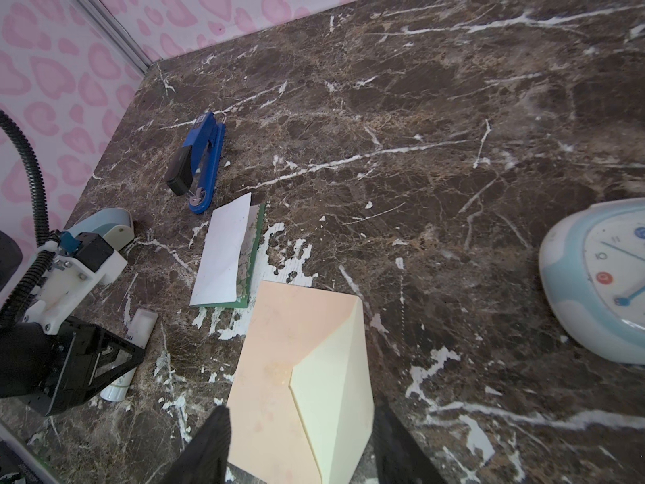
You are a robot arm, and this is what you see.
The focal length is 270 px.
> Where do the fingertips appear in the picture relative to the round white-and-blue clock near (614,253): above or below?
The fingertips appear below the round white-and-blue clock near (614,253) in the picture.
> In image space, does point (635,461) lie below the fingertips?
Yes.
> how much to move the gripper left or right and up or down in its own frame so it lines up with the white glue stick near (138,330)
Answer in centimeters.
It's 19.0 centimeters left and 14.7 centimeters down.
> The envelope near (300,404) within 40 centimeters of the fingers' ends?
Yes.
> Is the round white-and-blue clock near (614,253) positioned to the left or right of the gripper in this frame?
Looks like right.
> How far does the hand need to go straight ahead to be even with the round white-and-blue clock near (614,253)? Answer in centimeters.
8.7 centimeters ahead.
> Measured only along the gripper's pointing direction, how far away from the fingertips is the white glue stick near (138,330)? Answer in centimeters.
Roughly 18.7 centimeters ahead of the tips.
